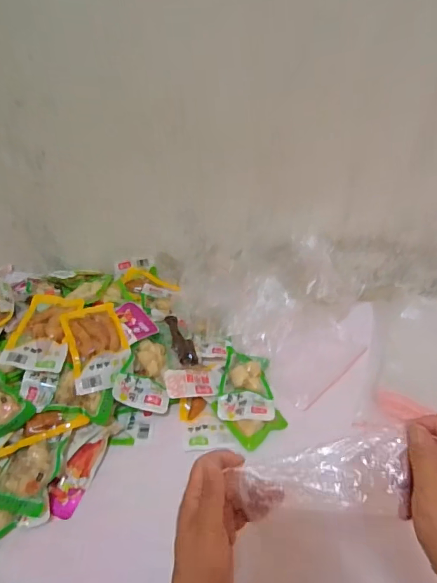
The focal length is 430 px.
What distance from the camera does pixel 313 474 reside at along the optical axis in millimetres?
349

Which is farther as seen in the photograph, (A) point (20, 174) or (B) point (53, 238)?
(B) point (53, 238)

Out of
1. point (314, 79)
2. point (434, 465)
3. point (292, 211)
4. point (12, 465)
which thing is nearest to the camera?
point (434, 465)

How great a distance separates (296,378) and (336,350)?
8.7cm

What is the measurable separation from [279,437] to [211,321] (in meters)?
0.204

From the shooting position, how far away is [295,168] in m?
0.676

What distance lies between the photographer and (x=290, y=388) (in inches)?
25.23

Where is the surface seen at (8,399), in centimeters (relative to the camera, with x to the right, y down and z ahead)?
(-27.2, 13.9, 56.1)

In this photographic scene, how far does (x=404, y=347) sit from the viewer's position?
694mm

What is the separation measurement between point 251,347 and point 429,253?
1.128 ft

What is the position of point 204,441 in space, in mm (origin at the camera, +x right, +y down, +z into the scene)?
(-18, 202, 582)

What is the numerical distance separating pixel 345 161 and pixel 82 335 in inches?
18.53

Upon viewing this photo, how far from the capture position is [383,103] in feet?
1.981

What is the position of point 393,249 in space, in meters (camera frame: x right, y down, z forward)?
(0.300, -0.071, 0.743)

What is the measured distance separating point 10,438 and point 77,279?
297 mm

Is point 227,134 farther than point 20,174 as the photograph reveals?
No

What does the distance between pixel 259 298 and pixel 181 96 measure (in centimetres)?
32.8

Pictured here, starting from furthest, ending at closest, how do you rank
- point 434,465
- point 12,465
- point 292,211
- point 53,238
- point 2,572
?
point 53,238 → point 292,211 → point 12,465 → point 2,572 → point 434,465

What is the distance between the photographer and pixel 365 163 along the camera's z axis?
26.02 inches

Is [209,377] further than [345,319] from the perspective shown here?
No

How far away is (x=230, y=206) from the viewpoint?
73.8 centimetres

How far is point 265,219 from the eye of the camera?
746 millimetres

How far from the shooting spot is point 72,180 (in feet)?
2.427
